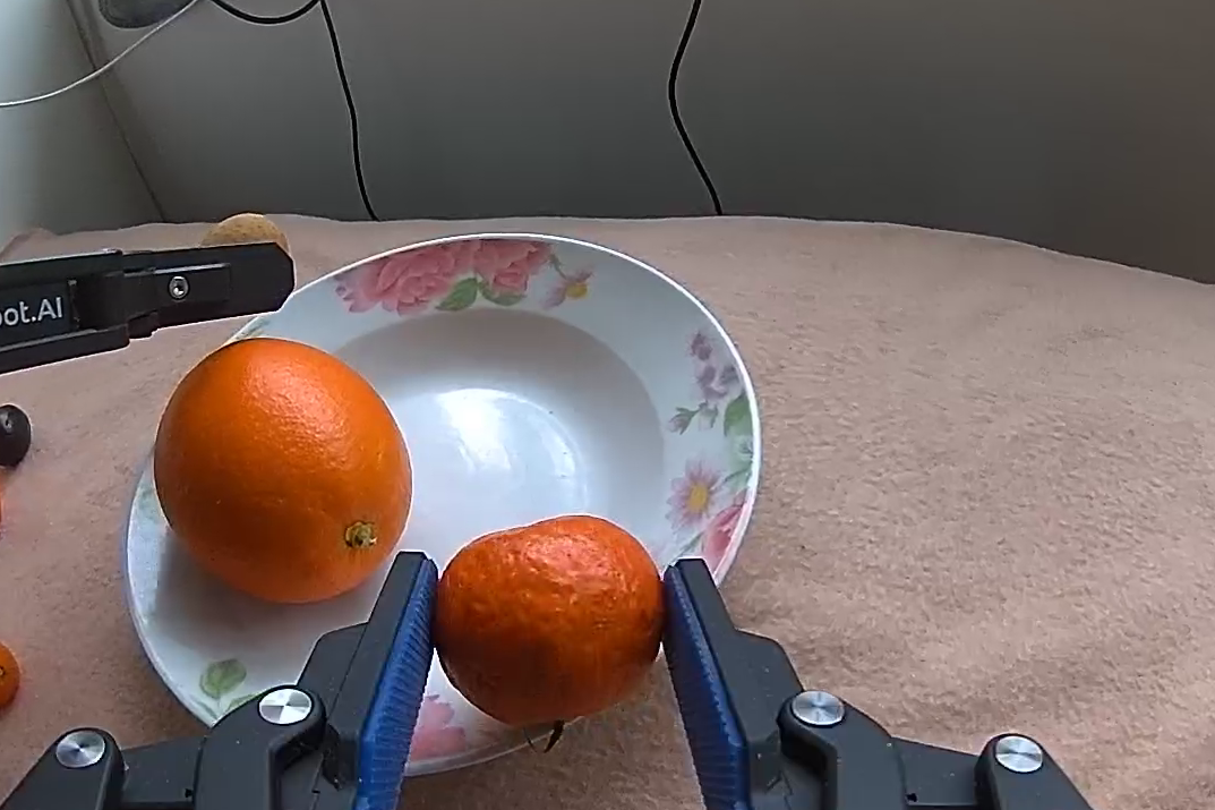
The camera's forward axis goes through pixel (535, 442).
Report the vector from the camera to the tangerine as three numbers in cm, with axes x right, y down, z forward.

[0.2, 3.3, 10.1]

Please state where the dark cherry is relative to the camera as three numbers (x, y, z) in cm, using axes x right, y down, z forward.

[-24.1, 1.6, 24.4]

